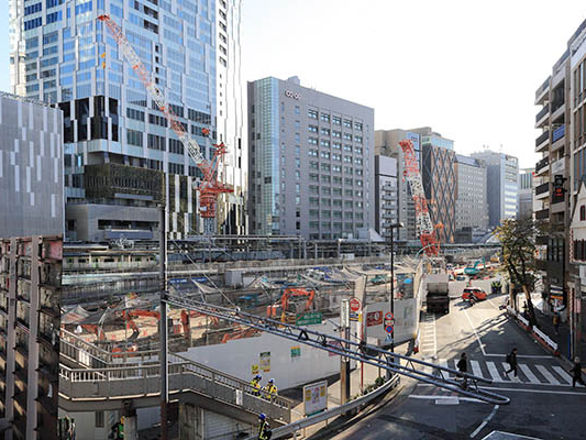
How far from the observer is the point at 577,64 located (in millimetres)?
41775

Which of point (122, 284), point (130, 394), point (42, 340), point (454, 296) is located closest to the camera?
point (42, 340)

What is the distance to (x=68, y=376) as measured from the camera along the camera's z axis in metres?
19.6

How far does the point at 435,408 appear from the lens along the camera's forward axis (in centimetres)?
2315

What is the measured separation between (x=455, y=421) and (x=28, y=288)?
1711 cm

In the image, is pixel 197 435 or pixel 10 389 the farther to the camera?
pixel 197 435

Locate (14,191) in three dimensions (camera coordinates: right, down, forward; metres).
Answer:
(-44.13, -4.44, 79.58)

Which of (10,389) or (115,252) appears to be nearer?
(10,389)

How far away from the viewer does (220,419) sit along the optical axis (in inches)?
860

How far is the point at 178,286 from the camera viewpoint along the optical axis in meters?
34.1

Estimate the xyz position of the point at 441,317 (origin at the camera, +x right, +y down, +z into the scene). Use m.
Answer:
(15.39, 10.09, 52.05)

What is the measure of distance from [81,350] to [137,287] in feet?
38.7

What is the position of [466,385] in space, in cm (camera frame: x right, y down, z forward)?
(366, 348, 1057)

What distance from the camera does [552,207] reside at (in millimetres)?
53591

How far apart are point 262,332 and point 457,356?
1435 centimetres

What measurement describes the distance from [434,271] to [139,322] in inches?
2089

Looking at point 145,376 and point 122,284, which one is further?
point 122,284

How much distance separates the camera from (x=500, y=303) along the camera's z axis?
64.7 metres

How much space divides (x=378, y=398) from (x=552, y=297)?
3201 cm

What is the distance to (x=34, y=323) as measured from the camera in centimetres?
1351

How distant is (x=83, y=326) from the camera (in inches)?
973

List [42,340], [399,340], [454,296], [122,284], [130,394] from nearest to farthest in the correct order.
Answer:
[42,340] → [130,394] → [122,284] → [399,340] → [454,296]

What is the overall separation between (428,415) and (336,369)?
10728 millimetres
